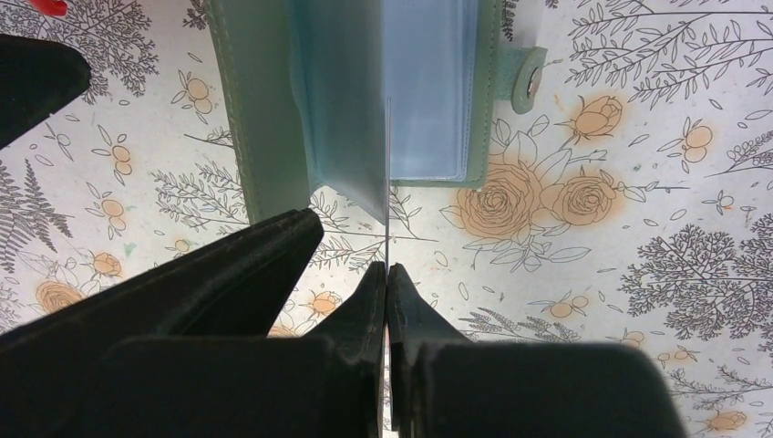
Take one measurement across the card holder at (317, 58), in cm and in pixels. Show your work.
True span ≈ 10.6 cm
Opposite edges: (228, 111), (489, 111)
Span in the image = 489 - 228 = 261 px
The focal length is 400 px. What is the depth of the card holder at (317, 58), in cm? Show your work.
Depth = focal length · true span / span in the image = 400 · 10.6 / 261 = 16.2 cm
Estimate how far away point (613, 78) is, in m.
0.163
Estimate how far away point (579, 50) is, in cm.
16.0
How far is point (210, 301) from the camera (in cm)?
6.2
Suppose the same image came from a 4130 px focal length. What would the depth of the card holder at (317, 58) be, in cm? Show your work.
Depth = focal length · true span / span in the image = 4130 · 10.6 / 261 = 167.7 cm
